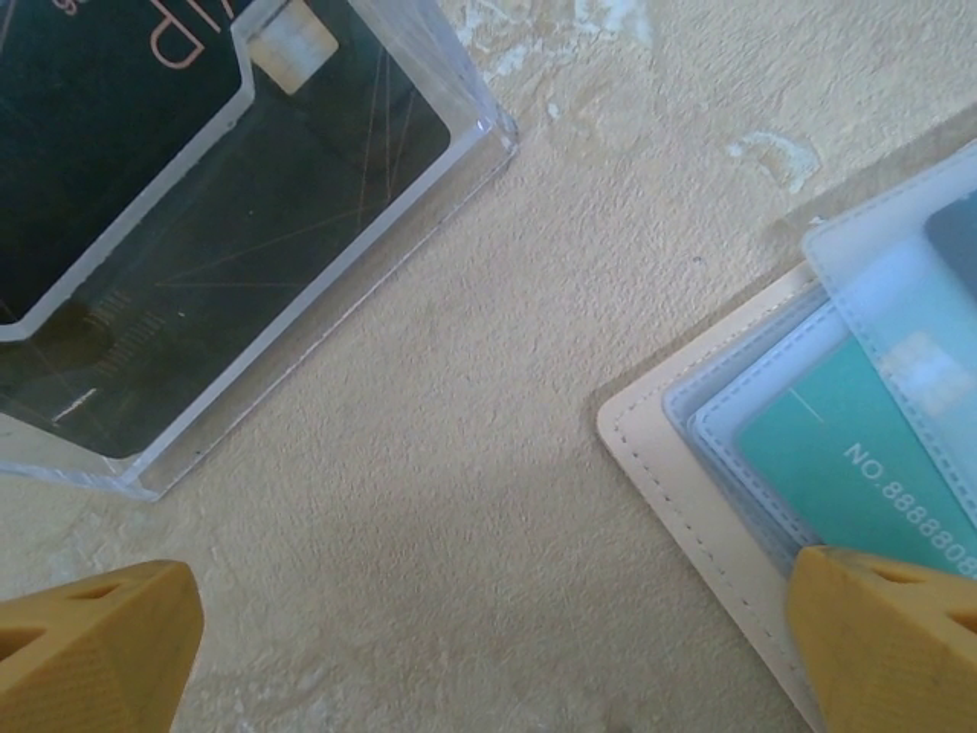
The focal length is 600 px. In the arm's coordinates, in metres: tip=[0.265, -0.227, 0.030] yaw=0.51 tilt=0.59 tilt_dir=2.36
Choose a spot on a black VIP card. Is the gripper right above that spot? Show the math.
Black VIP card: pixel (316, 159)
Where the gripper would land: (501, 559)
Offset right in the picture ~ -0.029 m
Offset up in the picture ~ 0.068 m
Picture right, in the arm's axes = (cos(yaw), sin(yaw)) = (cos(0.51), sin(0.51)) = (0.873, 0.488)
Picture up, in the arm's axes = (-sin(yaw), cos(yaw)) = (-0.488, 0.873)
Move = offset right * picture right + offset up * picture up = -0.029 * (0.873, 0.488) + 0.068 * (-0.488, 0.873) = (-0.059, 0.045) m
New position = tip + move = (0.265, -0.227) + (-0.059, 0.045) = (0.206, -0.182) m
Distance to move = sqrt((-0.059)**2 + 0.045**2) = 0.074 m
Lined up (within 0.02 m)? 0.074 >= 0.02, so no
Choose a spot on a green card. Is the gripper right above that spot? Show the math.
Green card: pixel (832, 443)
Where the gripper would land: (501, 559)
Offset right in the picture ~ 0.053 m
Offset up in the picture ~ 0.022 m
Picture right, in the arm's axes = (cos(yaw), sin(yaw)) = (cos(0.51), sin(0.51)) = (0.873, 0.488)
Picture up, in the arm's axes = (-sin(yaw), cos(yaw)) = (-0.488, 0.873)
Move = offset right * picture right + offset up * picture up = 0.053 * (0.873, 0.488) + 0.022 * (-0.488, 0.873) = (0.036, 0.045) m
New position = tip + move = (0.265, -0.227) + (0.036, 0.045) = (0.301, -0.182) m
Distance to move = sqrt(0.036**2 + 0.045**2) = 0.058 m
Lined up (within 0.02 m)? 0.058 >= 0.02, so no
